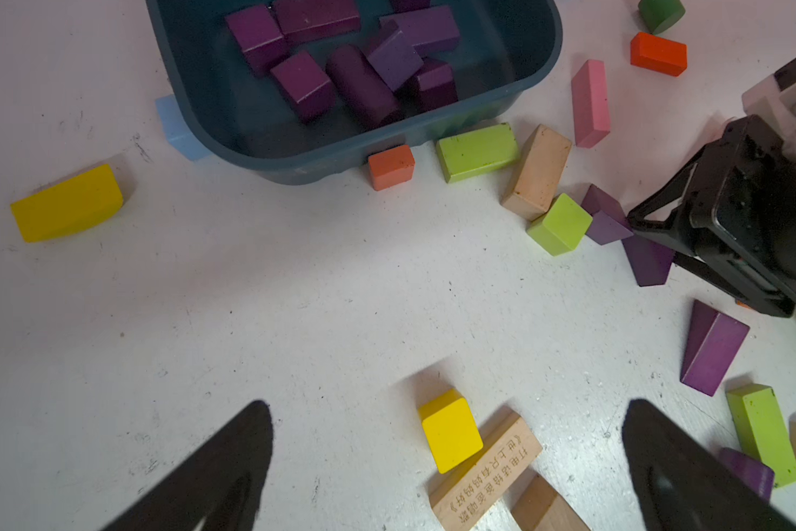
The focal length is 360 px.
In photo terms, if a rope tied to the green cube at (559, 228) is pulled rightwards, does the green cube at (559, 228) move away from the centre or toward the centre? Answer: Away from the centre
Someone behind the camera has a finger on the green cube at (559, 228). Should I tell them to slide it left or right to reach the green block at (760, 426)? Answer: Right
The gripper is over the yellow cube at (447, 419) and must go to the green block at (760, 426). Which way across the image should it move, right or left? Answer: Right
